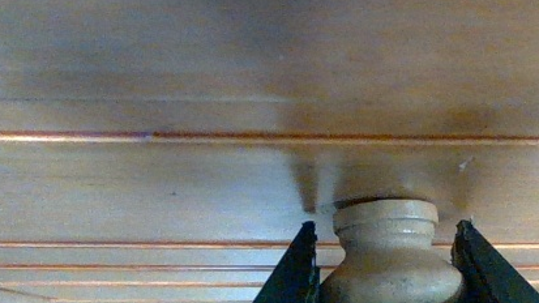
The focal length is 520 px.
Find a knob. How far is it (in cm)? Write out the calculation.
Position in the image: (392, 274)
Opposite edges: (328, 276), (439, 254)
Size in pixels = √((439 - 328)² + (276 - 254)²) = 113 px
Physical size ≈ 1.8 cm
Depth = focal length × physical size / size in pixels = 520 × 1.8 / 113 = 8.3 cm
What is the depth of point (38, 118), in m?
0.065
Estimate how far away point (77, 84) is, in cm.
6.1
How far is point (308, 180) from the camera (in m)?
0.082
